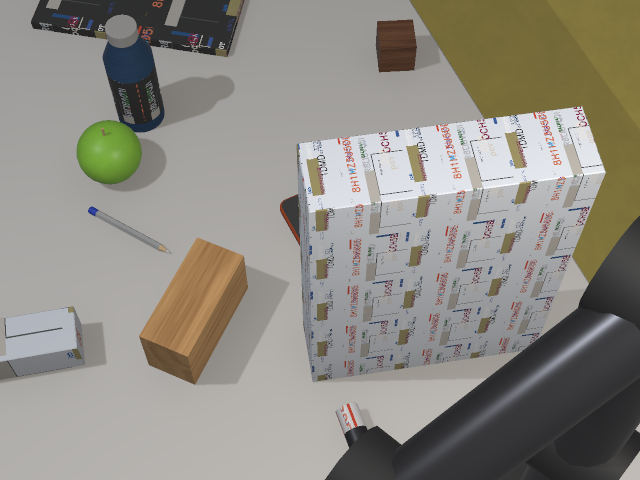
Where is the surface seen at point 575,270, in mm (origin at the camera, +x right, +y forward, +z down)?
(247, 1045, 30)

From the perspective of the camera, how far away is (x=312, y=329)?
35.09 inches

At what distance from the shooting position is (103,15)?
119.7cm

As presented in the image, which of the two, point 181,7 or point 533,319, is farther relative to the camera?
point 181,7

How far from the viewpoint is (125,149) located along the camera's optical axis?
105.7 centimetres

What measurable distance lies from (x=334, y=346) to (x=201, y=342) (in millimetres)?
121

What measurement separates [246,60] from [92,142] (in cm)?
21.4

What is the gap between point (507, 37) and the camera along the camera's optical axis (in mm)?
2148

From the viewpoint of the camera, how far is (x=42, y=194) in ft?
3.580

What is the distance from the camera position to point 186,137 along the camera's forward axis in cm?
112.6

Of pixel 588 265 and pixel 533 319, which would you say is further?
pixel 588 265

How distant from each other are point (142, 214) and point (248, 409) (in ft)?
0.773

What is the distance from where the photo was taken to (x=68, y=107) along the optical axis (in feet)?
3.762

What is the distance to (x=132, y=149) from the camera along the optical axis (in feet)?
3.488

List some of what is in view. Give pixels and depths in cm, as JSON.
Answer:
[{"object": "block", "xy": [195, 310], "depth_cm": 95.5}, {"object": "box", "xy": [439, 238], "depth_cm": 79.3}]

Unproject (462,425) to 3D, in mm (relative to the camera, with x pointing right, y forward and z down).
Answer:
(80, 608, 104)

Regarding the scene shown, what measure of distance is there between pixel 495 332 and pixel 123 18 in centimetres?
45.6
